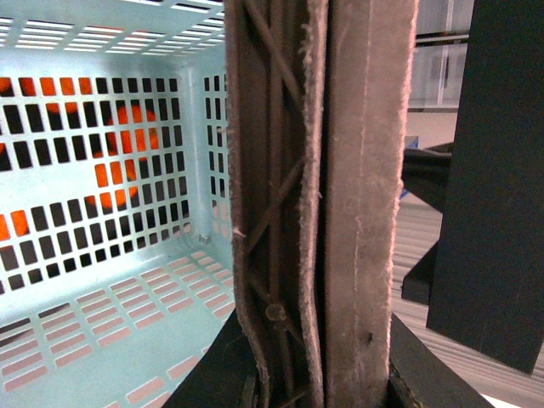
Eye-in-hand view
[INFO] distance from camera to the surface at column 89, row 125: 30 centimeters.
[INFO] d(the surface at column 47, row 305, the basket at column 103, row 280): 5 centimeters.
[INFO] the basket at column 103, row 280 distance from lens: 34 centimeters.
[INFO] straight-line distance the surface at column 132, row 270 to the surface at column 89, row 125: 15 centimeters.
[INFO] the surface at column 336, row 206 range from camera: 7 centimeters.
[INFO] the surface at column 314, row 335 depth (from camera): 7 centimeters.
